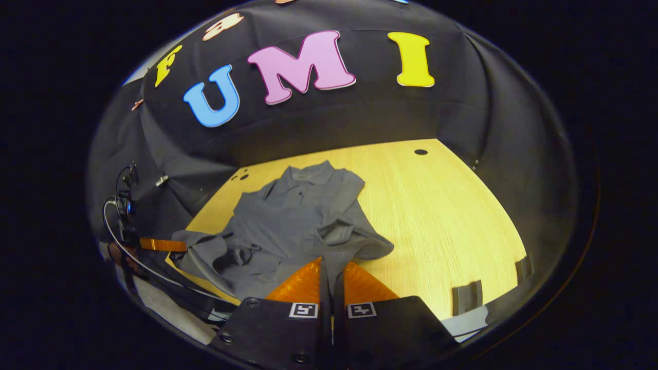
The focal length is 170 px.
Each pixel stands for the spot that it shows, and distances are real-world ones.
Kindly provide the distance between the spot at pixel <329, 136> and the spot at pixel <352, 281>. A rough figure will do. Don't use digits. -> sixty-eight centimetres
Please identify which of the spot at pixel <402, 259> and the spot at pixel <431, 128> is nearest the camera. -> the spot at pixel <402, 259>
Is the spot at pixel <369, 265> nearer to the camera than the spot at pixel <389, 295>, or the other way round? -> the spot at pixel <389, 295>
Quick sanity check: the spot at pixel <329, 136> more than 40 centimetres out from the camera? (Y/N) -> Y
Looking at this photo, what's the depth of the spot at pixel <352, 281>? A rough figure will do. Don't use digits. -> ten centimetres
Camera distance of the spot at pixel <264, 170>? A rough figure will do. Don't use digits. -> seventy-five centimetres
